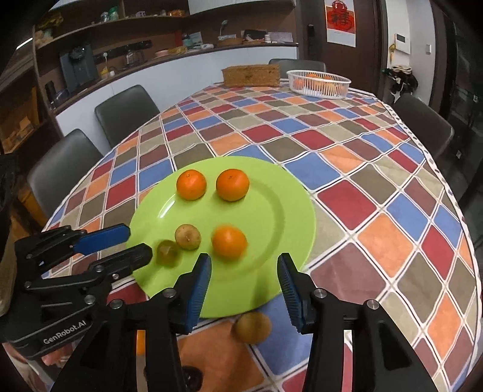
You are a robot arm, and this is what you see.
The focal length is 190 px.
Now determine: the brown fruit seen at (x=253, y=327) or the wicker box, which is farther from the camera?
The wicker box sits farther back.

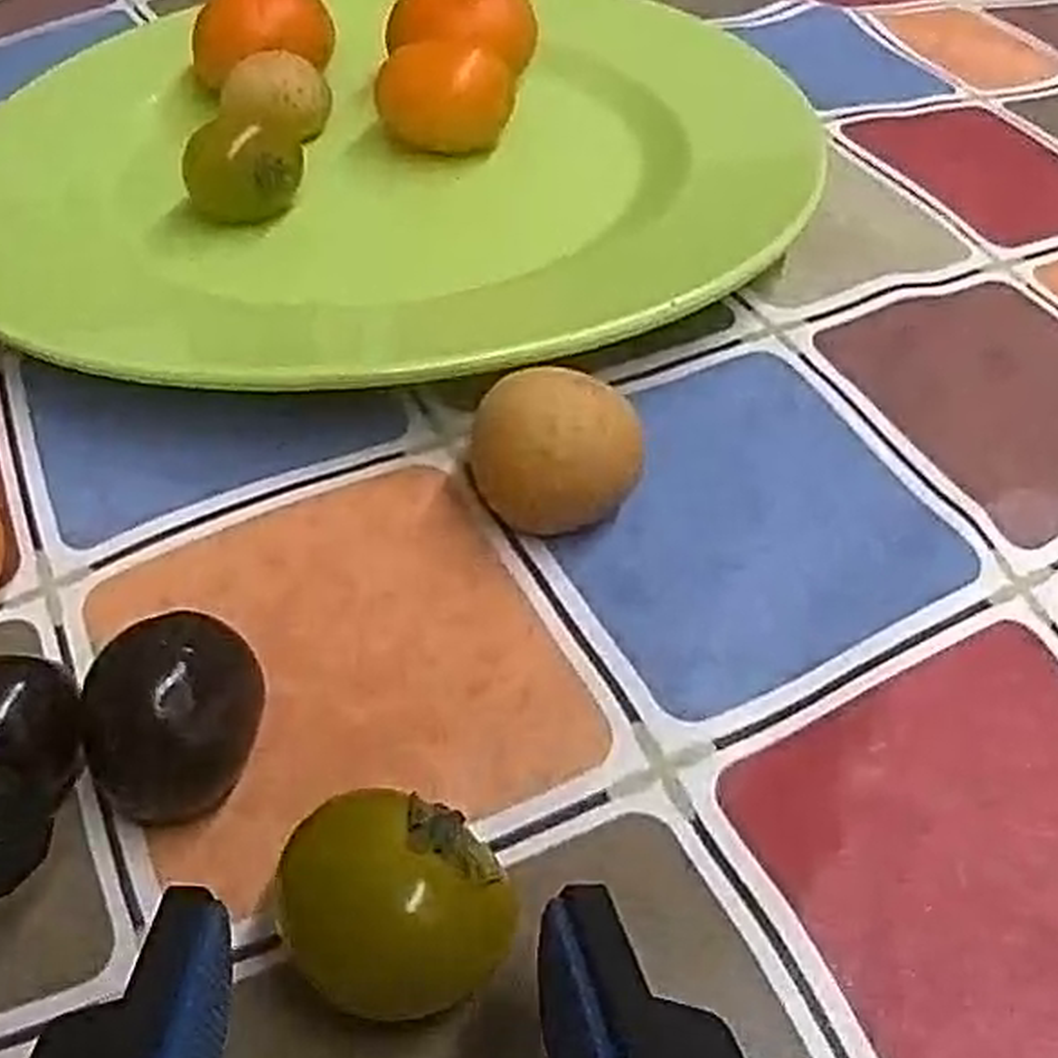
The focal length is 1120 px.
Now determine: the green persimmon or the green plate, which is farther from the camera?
The green plate sits farther back.

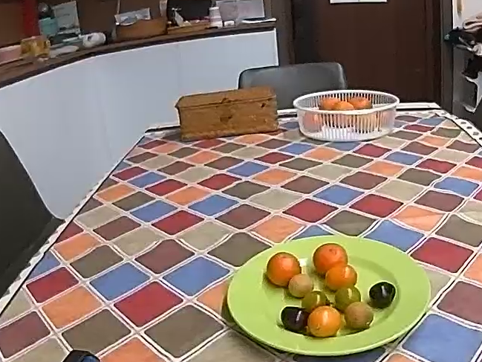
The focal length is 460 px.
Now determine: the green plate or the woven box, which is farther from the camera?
The woven box sits farther back.

